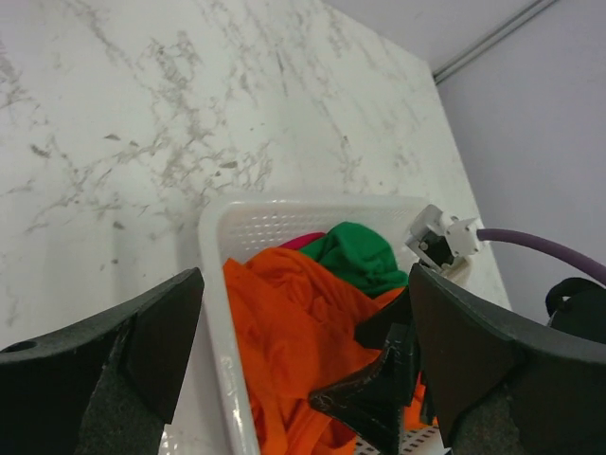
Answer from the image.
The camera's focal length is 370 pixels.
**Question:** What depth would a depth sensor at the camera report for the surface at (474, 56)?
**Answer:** Its depth is about 0.921 meters.

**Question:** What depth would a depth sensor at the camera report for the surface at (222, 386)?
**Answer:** Its depth is about 0.235 meters.

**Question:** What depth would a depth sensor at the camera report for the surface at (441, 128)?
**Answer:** Its depth is about 0.868 meters.

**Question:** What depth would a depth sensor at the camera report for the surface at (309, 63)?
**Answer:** Its depth is about 0.614 meters.

